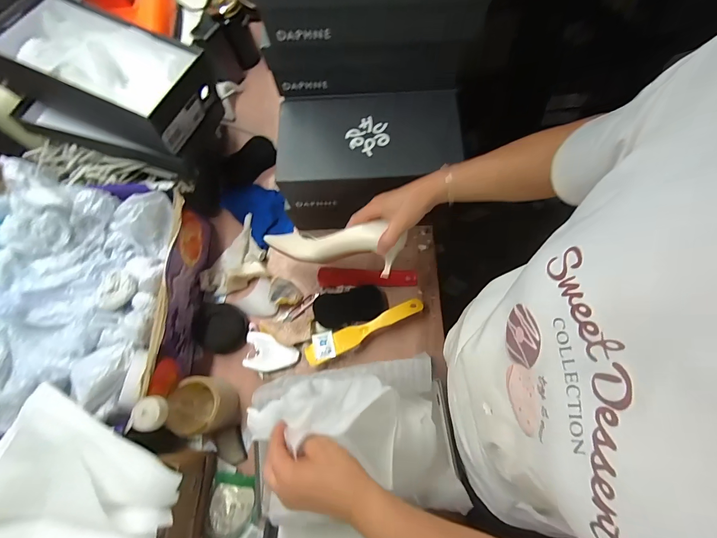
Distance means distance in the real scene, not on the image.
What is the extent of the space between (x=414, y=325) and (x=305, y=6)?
503 mm

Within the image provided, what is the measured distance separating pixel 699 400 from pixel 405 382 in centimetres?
38.3

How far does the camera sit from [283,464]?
35.5 cm

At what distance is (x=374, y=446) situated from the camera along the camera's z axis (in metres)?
0.436

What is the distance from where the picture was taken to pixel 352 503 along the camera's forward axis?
324 mm

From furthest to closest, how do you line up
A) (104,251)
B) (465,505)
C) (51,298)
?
1. (104,251)
2. (51,298)
3. (465,505)

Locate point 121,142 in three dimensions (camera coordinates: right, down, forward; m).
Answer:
(-0.392, -0.208, 0.592)

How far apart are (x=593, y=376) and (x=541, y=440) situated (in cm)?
7.0

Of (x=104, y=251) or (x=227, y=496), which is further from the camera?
(x=104, y=251)

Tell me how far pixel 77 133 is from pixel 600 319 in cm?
76.9

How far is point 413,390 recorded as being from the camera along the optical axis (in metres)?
0.537

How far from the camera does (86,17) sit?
615mm

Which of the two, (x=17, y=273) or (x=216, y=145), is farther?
(x=216, y=145)

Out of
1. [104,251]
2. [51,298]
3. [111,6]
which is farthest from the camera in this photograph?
[111,6]

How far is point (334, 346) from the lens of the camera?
23.98 inches

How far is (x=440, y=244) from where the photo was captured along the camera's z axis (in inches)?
54.31

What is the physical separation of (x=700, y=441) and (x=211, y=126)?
0.763 metres

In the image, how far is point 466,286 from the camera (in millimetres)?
1315

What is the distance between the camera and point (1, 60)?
20.85 inches

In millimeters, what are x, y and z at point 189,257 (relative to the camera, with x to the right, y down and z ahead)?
(-304, -19, 634)

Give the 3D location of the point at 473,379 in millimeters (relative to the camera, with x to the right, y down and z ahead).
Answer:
(129, 124, 380)

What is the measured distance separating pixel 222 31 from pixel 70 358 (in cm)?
70.2

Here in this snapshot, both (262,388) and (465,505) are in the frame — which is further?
(262,388)
